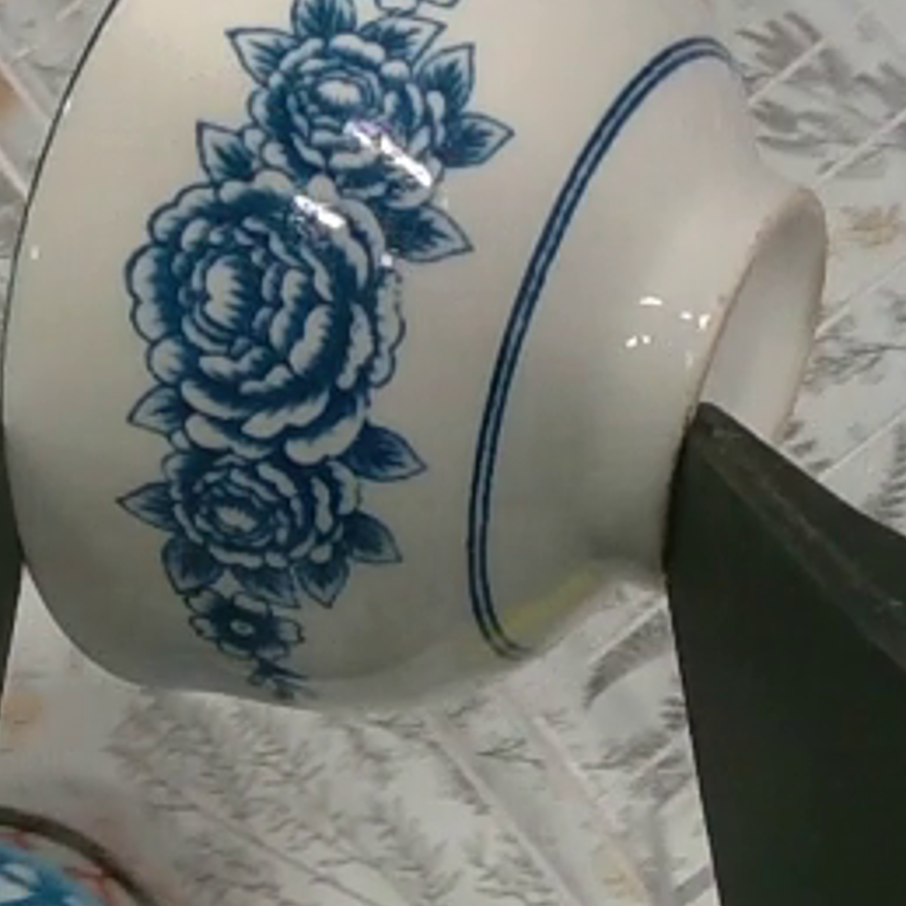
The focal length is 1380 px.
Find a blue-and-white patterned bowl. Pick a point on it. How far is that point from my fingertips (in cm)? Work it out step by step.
Where the fingertips would meet: pixel (352, 437), depth ~ 14.9 cm
Blue-and-white patterned bowl: pixel (407, 229), depth ~ 12.2 cm
Ahead = object depth - fingertip depth = 12.2 - 14.9 = -2.7 cm
Right of the fingertips ~ 0.5 cm
Down from the fingertips ~ -2.2 cm
Distance = sqrt(ahead**2 + right**2 + down**2) = sqrt((-2.7)**2 + 0.5**2 + (-2.2)**2) = 3.5 cm
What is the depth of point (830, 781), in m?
0.092
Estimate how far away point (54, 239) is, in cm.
12.6
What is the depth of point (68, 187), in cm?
12.6
